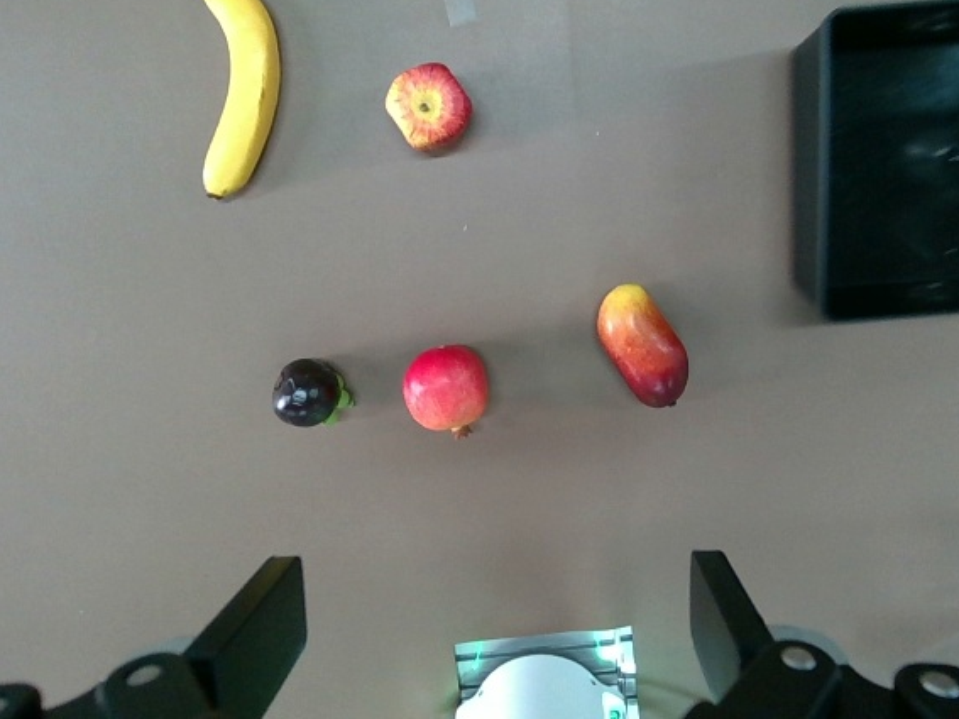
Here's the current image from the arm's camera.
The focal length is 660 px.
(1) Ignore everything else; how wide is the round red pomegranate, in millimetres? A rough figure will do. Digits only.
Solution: 74
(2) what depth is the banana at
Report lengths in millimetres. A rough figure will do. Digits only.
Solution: 545
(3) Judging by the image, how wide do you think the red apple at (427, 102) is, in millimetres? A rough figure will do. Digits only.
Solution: 58
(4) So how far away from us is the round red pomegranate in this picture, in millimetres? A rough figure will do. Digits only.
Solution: 572
